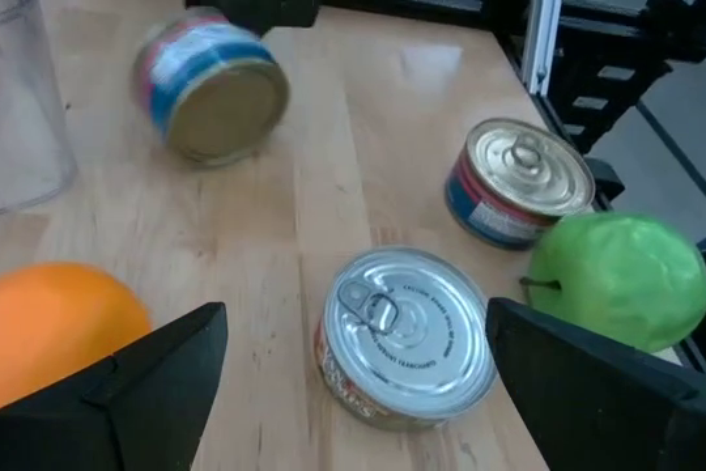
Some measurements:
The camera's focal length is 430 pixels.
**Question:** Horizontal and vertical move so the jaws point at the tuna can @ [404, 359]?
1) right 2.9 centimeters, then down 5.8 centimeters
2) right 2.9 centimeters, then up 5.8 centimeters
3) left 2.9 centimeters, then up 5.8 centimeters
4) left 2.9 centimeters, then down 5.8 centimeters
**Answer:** 1)

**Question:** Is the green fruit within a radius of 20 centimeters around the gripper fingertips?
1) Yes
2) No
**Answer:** 1)

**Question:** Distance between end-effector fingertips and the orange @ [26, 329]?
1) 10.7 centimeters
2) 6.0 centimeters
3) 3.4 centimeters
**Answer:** 1)

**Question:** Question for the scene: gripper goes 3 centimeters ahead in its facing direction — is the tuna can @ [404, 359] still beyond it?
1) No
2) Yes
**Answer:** 2)

